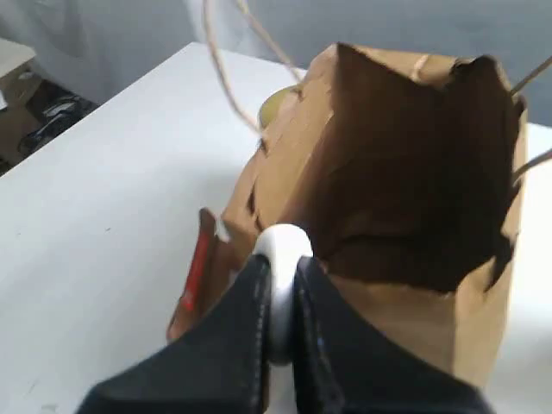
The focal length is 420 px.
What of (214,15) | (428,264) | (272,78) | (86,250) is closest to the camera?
(428,264)

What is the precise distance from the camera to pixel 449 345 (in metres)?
0.204

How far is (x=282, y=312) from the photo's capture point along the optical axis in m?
0.102

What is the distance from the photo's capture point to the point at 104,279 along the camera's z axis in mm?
572

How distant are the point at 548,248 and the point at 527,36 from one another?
0.509 m

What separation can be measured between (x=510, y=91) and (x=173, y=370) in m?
0.262

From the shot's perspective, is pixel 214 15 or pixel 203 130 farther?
pixel 214 15

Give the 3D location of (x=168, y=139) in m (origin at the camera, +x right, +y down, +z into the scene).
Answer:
(-0.190, -0.089, 0.757)

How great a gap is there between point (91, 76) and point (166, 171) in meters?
1.344

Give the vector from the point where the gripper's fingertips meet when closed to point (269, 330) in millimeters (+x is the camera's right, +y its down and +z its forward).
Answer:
(-3, -8, -44)

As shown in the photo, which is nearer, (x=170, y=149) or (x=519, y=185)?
(x=519, y=185)

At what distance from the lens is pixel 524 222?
511mm

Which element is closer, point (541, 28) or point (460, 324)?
point (460, 324)

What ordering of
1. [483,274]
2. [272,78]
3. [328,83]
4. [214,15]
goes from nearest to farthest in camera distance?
[483,274] < [328,83] < [272,78] < [214,15]

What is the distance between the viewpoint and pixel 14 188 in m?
0.753

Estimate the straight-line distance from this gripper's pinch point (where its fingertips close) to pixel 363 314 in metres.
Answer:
0.105

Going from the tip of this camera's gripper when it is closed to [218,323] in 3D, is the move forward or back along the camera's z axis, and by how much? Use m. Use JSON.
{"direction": "back", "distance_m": 0.041}

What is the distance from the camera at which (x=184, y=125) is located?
2.547ft

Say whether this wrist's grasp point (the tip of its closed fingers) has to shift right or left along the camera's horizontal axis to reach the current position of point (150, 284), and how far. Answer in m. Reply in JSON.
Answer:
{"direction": "left", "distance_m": 0.163}

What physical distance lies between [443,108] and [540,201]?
262mm

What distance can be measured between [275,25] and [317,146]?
0.773 meters

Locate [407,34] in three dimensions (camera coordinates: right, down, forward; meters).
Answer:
(0.285, -0.333, 0.924)

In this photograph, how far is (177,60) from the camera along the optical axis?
94.6 cm

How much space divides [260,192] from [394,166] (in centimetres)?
19.8

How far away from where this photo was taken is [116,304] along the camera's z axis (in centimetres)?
54.0

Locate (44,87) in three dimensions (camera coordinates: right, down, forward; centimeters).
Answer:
(-126.3, -55.8, 235.0)

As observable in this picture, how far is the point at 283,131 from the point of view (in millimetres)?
320
